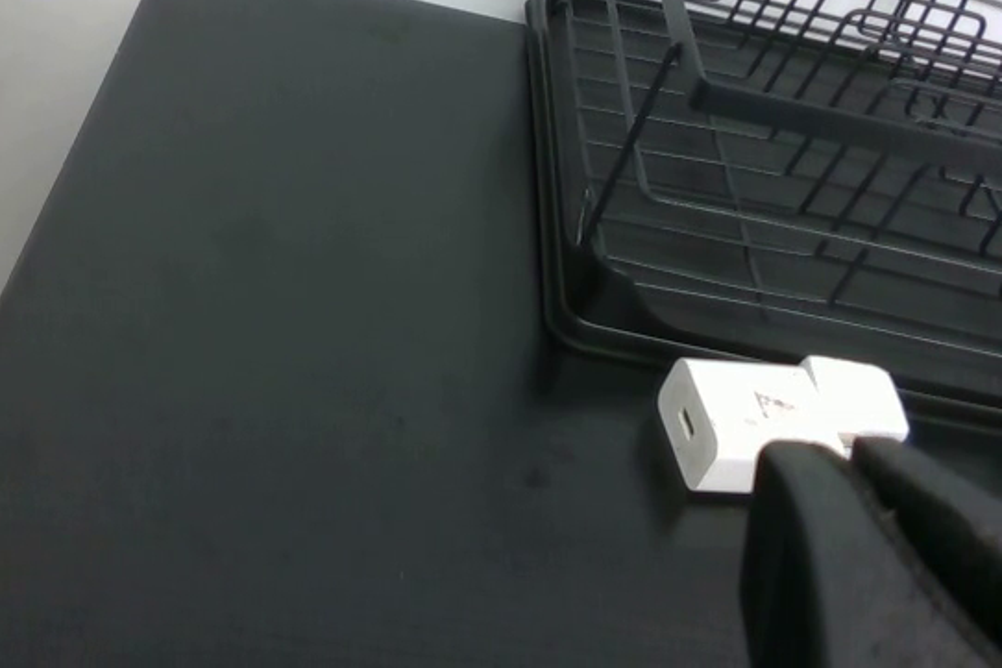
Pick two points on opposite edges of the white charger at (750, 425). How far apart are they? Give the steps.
Physical size ≈ 9.7 cm
Edge pixels: (663, 428), (907, 422)
Size in pixels = √((907 - 663)² + (428 - 422)²) = 244 px
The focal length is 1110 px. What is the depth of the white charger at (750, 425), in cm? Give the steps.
Depth = focal length × physical size / size in pixels = 1110 × 9.7 / 244 = 44.1 cm
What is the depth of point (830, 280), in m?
0.552
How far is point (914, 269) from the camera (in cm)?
57.7
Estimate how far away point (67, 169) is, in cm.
50.6
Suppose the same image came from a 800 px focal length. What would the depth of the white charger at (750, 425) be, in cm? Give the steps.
Depth = focal length × physical size / size in pixels = 800 × 9.7 / 244 = 31.8 cm
